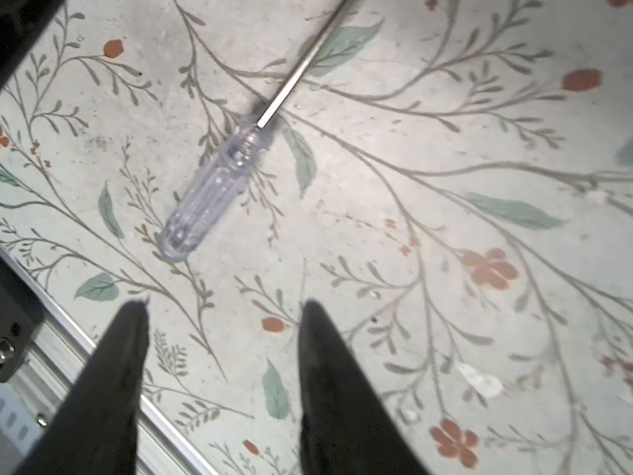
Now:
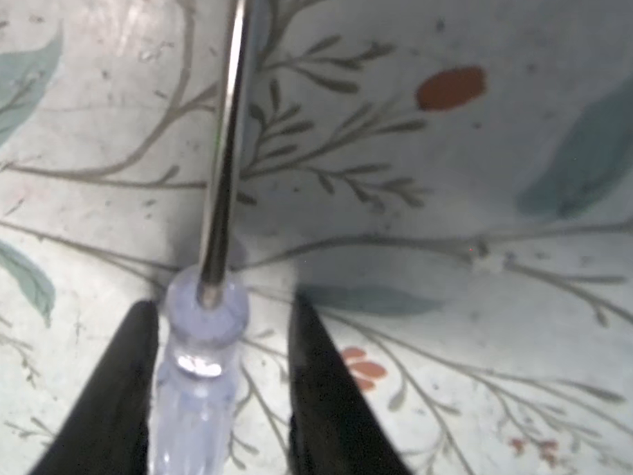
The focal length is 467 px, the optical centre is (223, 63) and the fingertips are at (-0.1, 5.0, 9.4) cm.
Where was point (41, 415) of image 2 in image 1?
[263, 274]
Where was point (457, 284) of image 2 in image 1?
[574, 209]
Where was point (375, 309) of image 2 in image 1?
[518, 219]
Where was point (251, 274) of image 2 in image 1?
[442, 180]
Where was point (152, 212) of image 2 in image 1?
[396, 128]
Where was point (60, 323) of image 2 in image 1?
[309, 197]
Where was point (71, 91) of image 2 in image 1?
[376, 50]
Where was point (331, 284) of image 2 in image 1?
[493, 196]
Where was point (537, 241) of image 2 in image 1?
[627, 184]
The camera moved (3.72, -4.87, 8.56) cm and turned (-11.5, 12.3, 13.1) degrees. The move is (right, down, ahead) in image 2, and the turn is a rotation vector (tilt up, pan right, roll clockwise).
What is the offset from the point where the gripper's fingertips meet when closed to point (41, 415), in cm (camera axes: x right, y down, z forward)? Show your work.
Match in image 1: (263, 274)
Lens distortion: small
Corrected for the turn = (263, 274) rotated by (11.5, -12.3, -13.1) degrees = (197, 167)
Shift in y = 167 − 415 = -248 px
Pixels from centre = 167 − 63 = 104 px
Depth = (focal length × move down − pixels from centre × move ahead) / shift = (467 × (-4.87) − 104 × 8.56) / (-248) = (-2274.29 − 890.24) / (-248) = -3164.53 / (-248) = 12.8 cm
Right of the camera ≈ -4.9 cm
Down from the camera ≈ 9.1 cm
From the fingertips = (right, down, depth) − fingertips = (-4.9, 9.1, 12.8) − (-0.1, 5.0, 9.4) = (-4.8, 4.1, 3.4) cm
Between the fingers? no
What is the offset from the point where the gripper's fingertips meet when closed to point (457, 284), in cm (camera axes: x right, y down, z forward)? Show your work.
Match in image 1: (574, 209)
Lens distortion: small
Corrected for the turn = (574, 209) rotated by (11.5, -12.3, -13.1) degrees = (441, 40)
Shift in y = 40 − 284 = -244 px
Pixels from centre = 40 − 63 = -23 px
Depth = (focal length × move down − pixels from centre × move ahead) / shift = (467 × (-4.87) − (-23) × 8.56) / (-244) = (-2274.29 − (-196.88)) / (-244) = -2077.41 / (-244) = 8.5 cm
Right of the camera ≈ 4.3 cm
Down from the camera ≈ 3.8 cm
From the fingertips = (right, down, depth) − fingertips = (4.3, 3.8, 8.5) − (-0.1, 5.0, 9.4) = (4.4, -1.2, -0.9) cm
Between the fingers? maybe
